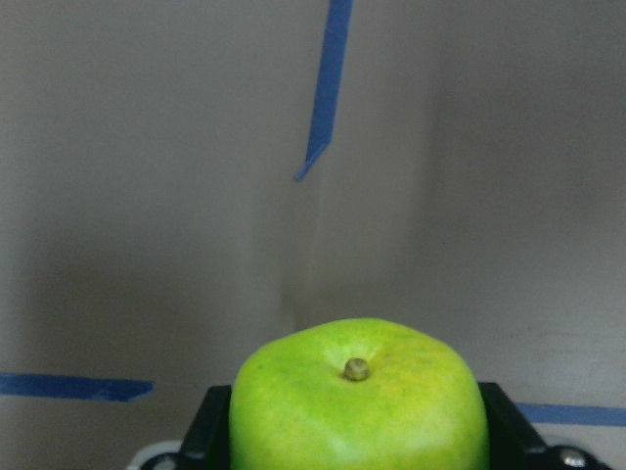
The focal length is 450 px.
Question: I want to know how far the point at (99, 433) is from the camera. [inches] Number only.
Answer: 7.7

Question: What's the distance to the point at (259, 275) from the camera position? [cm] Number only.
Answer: 19.7

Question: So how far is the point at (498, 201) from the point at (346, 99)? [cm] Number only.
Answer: 8.4

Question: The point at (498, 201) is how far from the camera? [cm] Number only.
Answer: 20.9

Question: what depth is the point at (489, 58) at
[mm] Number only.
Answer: 201

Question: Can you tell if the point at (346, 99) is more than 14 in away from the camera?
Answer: no

